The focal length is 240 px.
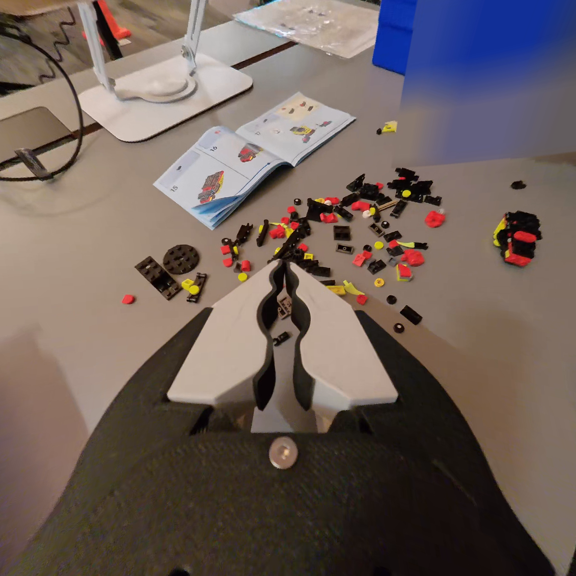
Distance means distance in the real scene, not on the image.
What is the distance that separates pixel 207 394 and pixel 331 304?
5.7cm

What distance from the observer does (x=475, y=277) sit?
8.67 inches

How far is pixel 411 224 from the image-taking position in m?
0.249

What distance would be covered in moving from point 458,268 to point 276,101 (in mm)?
338

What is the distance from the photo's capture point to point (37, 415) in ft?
0.546

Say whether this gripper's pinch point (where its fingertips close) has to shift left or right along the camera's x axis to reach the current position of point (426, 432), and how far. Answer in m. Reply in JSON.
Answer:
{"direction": "right", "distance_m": 0.033}

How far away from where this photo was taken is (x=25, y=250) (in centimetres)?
23.1

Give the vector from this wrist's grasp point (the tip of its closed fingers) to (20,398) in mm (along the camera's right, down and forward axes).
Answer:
(-190, 93, 19)

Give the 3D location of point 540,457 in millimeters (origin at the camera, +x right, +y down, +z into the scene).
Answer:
(164, 110, 157)

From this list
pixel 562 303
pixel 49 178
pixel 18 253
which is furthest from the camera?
pixel 49 178

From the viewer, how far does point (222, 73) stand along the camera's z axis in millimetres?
389

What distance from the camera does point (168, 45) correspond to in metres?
0.445

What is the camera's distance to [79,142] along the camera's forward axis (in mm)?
297

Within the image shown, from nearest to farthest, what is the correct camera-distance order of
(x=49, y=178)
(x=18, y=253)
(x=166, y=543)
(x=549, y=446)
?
(x=166, y=543), (x=549, y=446), (x=18, y=253), (x=49, y=178)

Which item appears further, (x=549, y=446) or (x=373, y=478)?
(x=549, y=446)

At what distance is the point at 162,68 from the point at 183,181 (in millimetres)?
284

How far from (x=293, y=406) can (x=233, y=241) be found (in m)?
0.158

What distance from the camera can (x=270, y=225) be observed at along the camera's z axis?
0.811ft

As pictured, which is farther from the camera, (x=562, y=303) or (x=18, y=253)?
(x=18, y=253)

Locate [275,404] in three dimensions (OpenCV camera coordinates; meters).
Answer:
(-0.009, 0.082, 0.171)

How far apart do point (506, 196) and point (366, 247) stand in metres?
0.180

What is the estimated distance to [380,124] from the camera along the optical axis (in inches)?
13.03

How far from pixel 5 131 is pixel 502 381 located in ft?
2.022

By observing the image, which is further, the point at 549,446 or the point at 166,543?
the point at 549,446

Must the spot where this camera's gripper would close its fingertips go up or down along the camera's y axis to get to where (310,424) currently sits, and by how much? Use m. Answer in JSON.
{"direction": "down", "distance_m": 0.108}

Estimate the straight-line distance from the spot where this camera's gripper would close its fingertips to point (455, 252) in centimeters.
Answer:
18.2

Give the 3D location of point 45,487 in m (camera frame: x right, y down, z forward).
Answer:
(-0.149, 0.123, 0.149)
